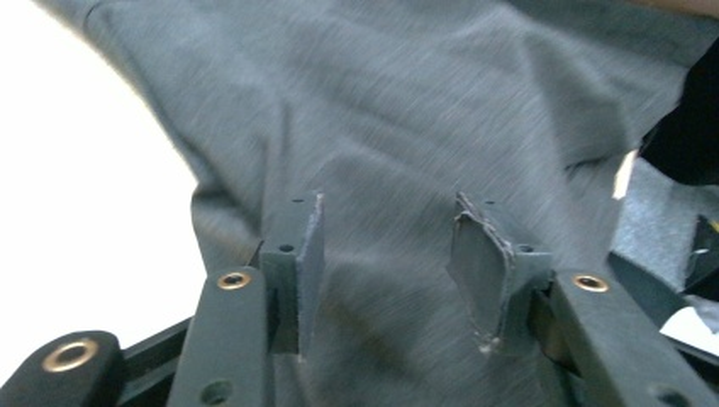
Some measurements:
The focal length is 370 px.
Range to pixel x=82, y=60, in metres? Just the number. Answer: 0.218
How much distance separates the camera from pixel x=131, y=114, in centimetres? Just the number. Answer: 20.6
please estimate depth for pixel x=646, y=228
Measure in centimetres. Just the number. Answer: 115.8
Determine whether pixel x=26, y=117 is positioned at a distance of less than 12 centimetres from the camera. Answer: no
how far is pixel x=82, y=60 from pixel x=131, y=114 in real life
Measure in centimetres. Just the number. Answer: 5.2
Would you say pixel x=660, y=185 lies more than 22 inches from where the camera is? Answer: yes
